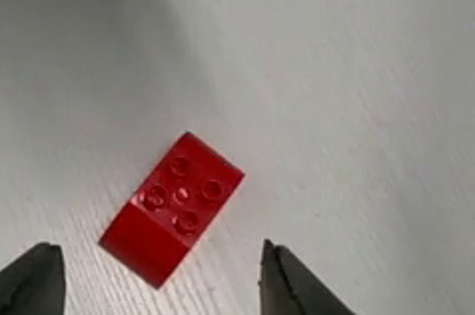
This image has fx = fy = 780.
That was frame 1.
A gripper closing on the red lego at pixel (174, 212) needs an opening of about 3 cm.
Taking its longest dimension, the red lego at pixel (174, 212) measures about 6 cm.
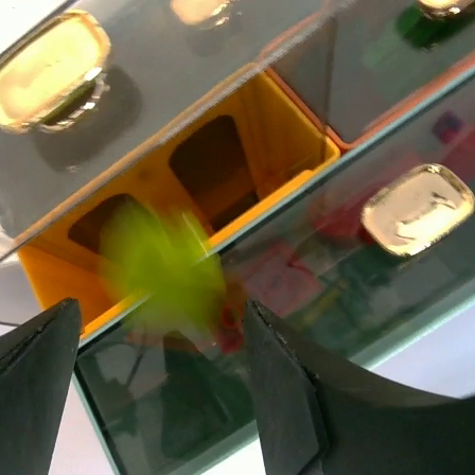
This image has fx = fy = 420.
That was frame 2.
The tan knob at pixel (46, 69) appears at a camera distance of 11 cm.
